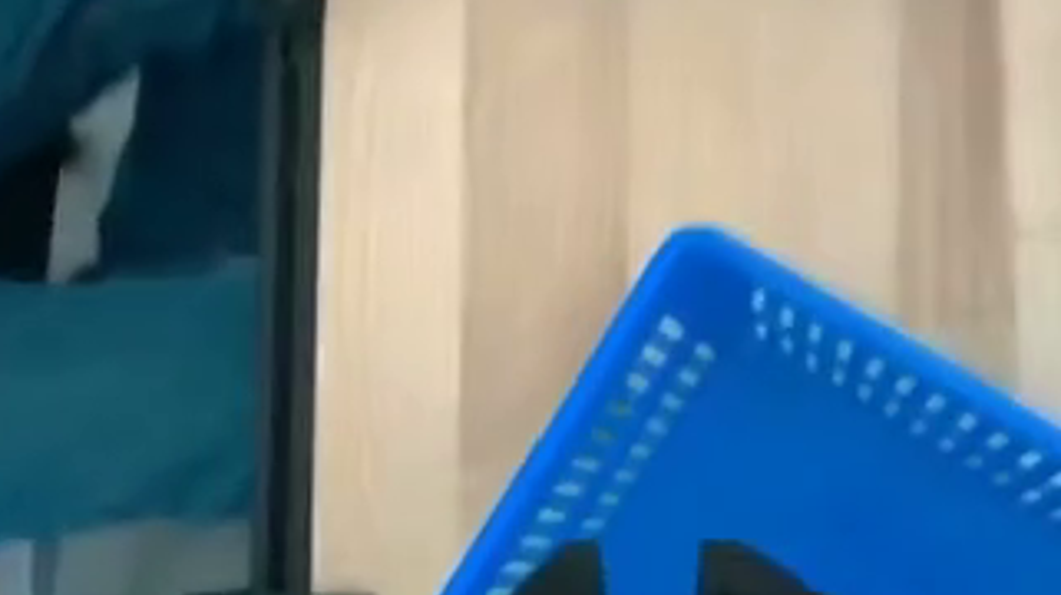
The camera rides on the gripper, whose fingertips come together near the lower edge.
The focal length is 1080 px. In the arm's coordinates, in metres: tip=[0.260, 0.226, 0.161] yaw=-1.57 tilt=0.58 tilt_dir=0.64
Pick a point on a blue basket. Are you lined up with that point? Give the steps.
Blue basket: at (771, 428)
Going straight down, the gripper lands at: (829, 537)
Gap right in the image ≈ -0.013 m
Gap up in the image ≈ 0.026 m
Image right, in the arm's axes = (cos(yaw), sin(yaw)) = (cos(-1.57), sin(-1.57)) = (0.001, -1.000)
Image up, in the arm's axes = (-sin(yaw), cos(yaw)) = (1.000, 0.001)
Move = gap right × image right + gap up × image up = -0.013 × (0.001, -1.000) + 0.026 × (1.000, 0.001) = (0.026, 0.013) m
Goal = tip + move = (0.260, 0.226) + (0.026, 0.013) = (0.286, 0.239) m
Distance to move = √(0.026² + 0.013²) = 0.029 m
Lined up (within 0.02 m)? 0.029 ≥ 0.02, so no
